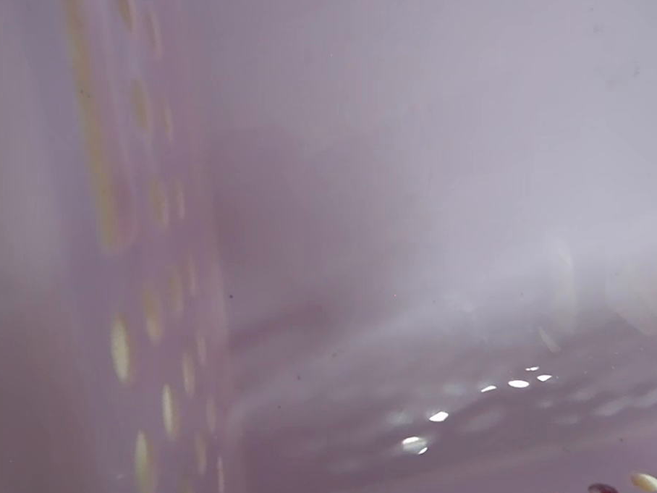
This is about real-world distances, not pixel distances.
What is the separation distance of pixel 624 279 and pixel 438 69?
86mm

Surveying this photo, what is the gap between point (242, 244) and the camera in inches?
5.31

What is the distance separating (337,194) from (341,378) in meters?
0.05

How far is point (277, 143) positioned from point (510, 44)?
69mm

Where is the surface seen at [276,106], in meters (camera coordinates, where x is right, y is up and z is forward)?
(-0.013, 0.034, 0.130)

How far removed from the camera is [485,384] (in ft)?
0.49

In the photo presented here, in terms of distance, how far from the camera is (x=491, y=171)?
137 millimetres

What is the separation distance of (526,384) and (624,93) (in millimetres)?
88

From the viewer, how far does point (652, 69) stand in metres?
0.14

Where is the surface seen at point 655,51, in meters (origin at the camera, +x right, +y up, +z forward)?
(0.096, 0.053, 0.137)

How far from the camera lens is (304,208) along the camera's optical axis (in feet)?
0.44

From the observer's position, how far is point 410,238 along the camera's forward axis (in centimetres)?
13.9

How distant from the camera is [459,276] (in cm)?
14.2

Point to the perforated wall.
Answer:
(100, 376)

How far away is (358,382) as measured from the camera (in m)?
0.14
